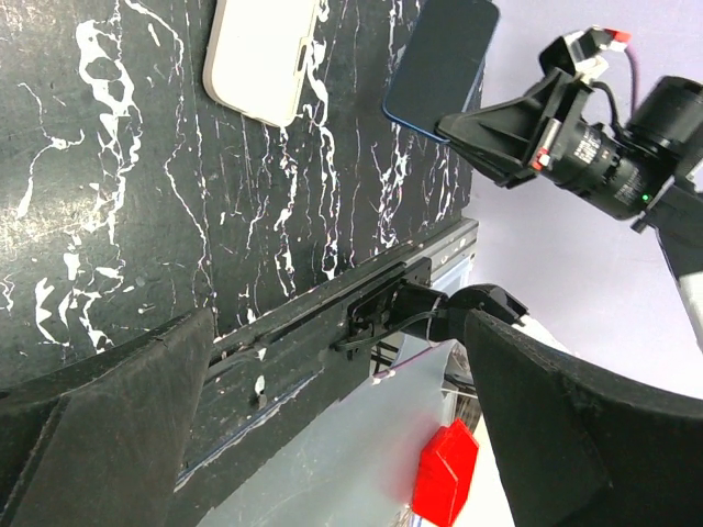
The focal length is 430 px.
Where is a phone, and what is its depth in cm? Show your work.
Location: (437, 74)
Edges: (406, 47), (479, 78)
Size in the image = √((479 − 406)² + (78 − 47)²) = 79 px
Physical size ≈ 6.9 cm
Distance = focal length × physical size / size in the image = 430 × 6.9 / 79 = 37.6 cm
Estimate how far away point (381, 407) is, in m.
0.601
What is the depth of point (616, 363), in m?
0.684
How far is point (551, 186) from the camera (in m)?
0.650
